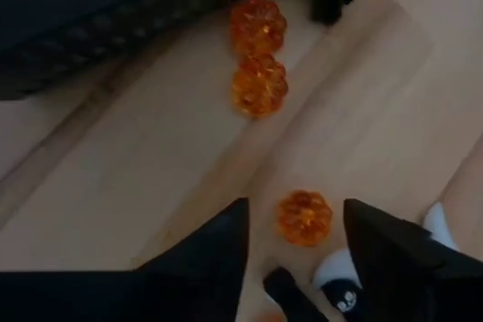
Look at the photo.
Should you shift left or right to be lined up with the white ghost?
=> Right
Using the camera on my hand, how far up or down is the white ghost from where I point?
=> Down: 1.1 inches
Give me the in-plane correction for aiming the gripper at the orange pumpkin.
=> Right: 0.1 inches and down: 0.2 inches
